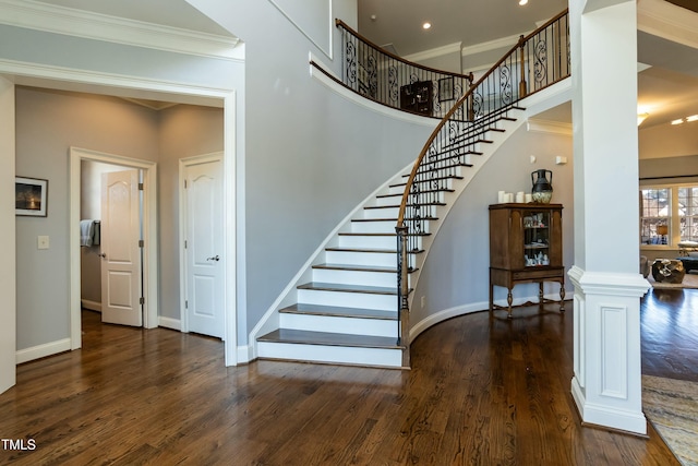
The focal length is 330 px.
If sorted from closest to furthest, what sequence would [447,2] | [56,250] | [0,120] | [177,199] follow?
1. [0,120]
2. [56,250]
3. [177,199]
4. [447,2]

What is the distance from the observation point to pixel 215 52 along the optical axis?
290cm

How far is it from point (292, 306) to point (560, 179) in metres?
4.68

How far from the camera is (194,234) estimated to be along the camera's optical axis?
13.2 feet

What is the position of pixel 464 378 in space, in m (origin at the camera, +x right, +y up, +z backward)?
(0.93, -1.17, -2.70)

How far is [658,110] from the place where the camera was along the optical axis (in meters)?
5.85

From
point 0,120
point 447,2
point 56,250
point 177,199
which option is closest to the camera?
point 0,120

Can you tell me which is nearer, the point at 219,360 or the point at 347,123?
the point at 219,360

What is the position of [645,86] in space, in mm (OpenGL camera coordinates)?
(4154, 2050, -4699)

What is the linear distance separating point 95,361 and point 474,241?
15.1ft

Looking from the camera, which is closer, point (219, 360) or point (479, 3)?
point (219, 360)

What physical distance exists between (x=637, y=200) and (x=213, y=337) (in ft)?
13.1

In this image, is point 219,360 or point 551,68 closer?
point 219,360

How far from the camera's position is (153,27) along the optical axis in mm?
2637

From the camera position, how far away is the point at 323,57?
169 inches

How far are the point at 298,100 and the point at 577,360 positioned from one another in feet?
11.4

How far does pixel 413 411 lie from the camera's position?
86.9 inches

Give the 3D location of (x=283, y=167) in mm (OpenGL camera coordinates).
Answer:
(-687, 682, -3490)

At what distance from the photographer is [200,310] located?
3.97m

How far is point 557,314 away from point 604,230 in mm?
3129

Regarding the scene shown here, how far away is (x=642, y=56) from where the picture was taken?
2.64 metres

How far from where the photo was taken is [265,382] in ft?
8.76

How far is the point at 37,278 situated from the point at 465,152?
5211 millimetres
